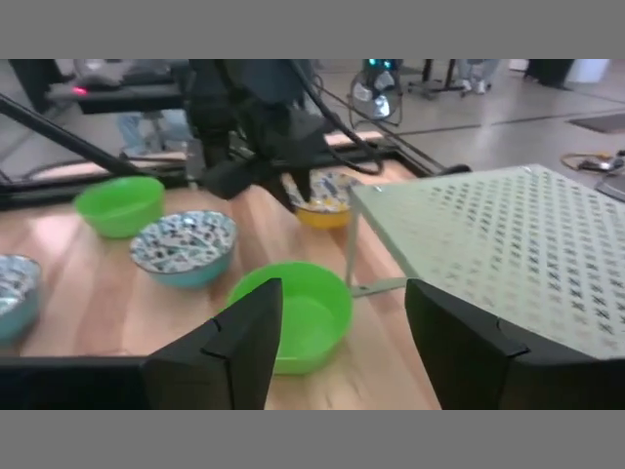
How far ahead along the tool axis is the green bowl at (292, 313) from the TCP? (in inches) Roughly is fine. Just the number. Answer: 8
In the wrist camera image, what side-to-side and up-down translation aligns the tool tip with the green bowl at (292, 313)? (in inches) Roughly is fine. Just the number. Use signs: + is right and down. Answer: (-1, 6)
